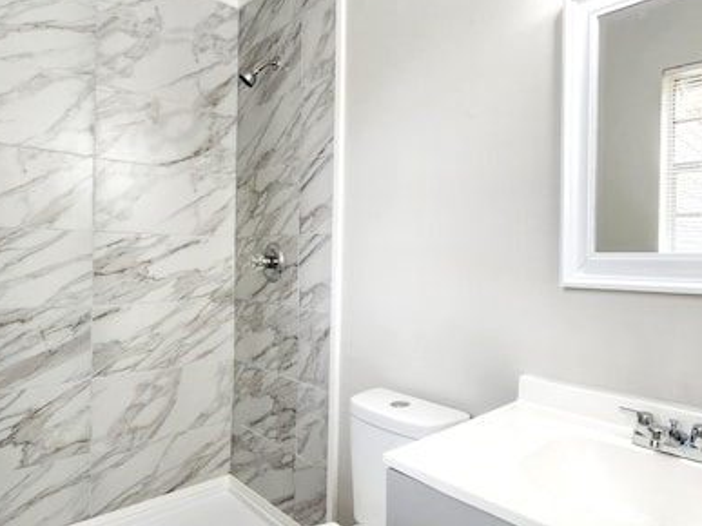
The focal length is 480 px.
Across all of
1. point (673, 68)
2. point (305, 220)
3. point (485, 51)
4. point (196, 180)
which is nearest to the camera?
point (673, 68)

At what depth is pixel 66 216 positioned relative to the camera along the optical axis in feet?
6.83

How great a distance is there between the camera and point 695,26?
2.90ft

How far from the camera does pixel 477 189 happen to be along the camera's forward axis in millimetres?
1293

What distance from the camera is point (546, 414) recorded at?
108 centimetres

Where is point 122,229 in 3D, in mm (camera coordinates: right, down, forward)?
(-907, -137, 2205)

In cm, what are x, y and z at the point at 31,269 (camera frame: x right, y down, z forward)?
(-114, 2, 203)

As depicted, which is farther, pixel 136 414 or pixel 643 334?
pixel 136 414

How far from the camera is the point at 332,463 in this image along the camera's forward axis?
1.82 meters

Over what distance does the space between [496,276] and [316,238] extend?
840mm

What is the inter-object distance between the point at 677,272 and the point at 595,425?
38cm

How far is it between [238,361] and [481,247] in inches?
60.6

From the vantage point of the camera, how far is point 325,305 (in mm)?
1852

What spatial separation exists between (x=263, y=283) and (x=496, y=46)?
1425mm

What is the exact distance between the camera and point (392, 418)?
1.30 metres

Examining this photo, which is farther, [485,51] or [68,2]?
[68,2]

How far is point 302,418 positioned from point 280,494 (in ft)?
1.28

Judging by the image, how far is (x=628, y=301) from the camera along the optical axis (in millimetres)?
970

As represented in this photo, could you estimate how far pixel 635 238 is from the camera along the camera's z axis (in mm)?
961

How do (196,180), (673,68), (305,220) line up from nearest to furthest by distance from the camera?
(673,68)
(305,220)
(196,180)

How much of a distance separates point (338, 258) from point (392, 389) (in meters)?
0.52

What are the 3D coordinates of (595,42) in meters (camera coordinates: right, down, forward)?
(0.57, -0.51, 1.03)

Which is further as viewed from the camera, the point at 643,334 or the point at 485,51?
the point at 485,51
